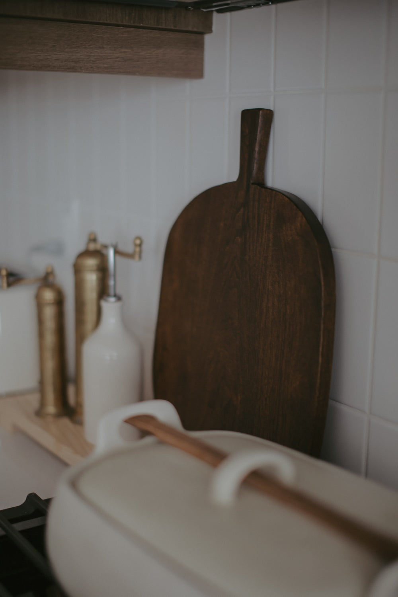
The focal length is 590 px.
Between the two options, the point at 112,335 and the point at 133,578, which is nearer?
the point at 133,578

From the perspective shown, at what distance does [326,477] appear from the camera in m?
0.49

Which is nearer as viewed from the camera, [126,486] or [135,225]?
[126,486]

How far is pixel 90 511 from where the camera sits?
447mm

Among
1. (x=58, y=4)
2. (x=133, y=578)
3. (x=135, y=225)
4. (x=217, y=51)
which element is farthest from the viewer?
(x=135, y=225)

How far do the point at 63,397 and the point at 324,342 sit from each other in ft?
2.03

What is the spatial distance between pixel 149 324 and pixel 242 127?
45 cm

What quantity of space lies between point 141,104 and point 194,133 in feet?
0.55

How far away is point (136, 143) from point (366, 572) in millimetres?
852

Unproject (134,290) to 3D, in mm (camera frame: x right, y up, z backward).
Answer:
(-121, 15, -1123)

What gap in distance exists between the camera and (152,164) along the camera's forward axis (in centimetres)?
103

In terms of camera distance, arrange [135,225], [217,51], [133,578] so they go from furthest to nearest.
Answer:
1. [135,225]
2. [217,51]
3. [133,578]

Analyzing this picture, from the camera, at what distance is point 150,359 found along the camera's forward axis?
3.66ft

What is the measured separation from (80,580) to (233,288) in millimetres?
445

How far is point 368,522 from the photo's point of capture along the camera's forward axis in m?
0.43

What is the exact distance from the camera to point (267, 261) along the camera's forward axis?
75 cm

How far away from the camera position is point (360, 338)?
0.71m

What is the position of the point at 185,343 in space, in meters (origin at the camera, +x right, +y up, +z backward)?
(-0.02, -0.07, -0.90)

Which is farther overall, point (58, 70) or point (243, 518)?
point (58, 70)

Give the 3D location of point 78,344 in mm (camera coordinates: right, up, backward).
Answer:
(-216, -82, -1066)

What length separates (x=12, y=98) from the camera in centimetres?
152

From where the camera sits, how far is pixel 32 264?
4.81ft

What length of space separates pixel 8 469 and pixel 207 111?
655mm
